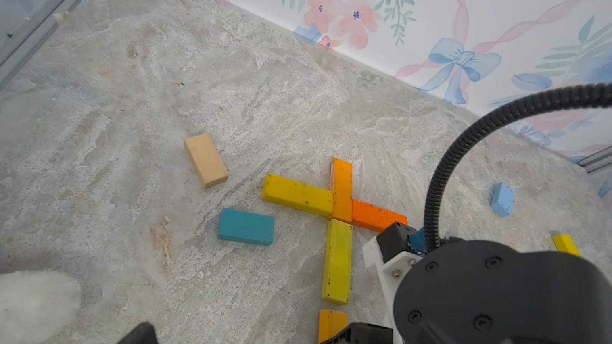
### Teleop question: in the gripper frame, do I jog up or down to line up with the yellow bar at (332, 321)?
Down

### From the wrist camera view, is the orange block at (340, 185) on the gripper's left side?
No

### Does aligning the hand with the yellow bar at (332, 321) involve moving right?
Yes

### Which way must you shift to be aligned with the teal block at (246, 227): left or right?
Left

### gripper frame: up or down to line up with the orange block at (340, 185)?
Down

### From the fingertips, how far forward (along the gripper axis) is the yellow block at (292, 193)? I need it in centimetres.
Approx. 22.5 centimetres

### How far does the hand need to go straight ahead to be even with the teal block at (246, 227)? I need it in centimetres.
Approx. 17.6 centimetres

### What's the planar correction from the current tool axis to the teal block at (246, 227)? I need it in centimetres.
4.5 centimetres to the left; 8.9 centimetres down

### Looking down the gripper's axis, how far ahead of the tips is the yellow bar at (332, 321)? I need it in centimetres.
Approx. 12.4 centimetres

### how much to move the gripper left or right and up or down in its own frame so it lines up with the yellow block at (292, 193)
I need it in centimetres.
0.5 centimetres to the right; 7.8 centimetres down

